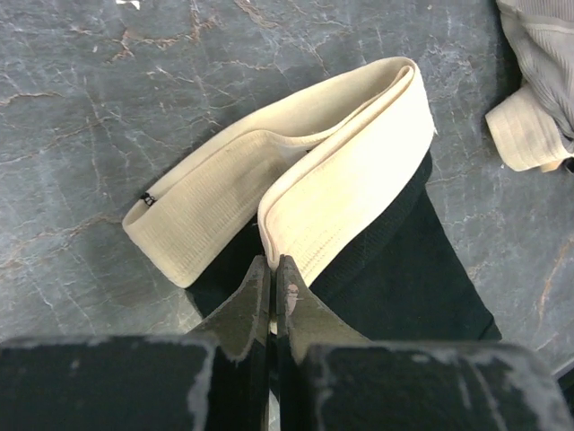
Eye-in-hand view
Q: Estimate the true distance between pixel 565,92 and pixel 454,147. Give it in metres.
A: 0.075 m
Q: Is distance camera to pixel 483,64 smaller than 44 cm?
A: yes
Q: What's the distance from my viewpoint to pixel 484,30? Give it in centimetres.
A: 26.8 cm
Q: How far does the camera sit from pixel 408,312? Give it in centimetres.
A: 24.2 cm
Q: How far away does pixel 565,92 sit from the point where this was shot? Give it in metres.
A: 0.249 m
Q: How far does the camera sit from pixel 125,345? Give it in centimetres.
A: 3.3 cm
